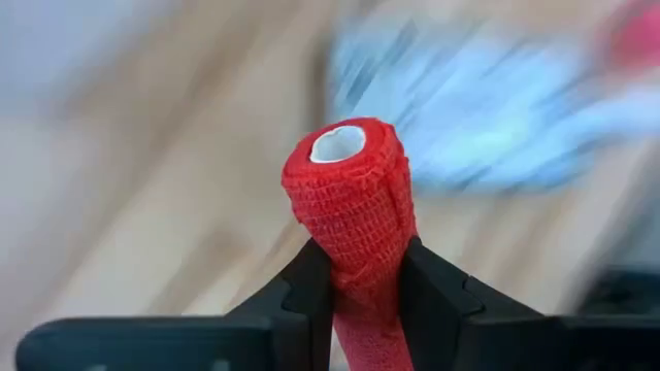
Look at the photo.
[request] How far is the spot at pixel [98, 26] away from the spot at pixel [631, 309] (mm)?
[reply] 474 mm
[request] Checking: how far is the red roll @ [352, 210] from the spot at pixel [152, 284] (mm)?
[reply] 214 mm
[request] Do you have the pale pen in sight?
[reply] no
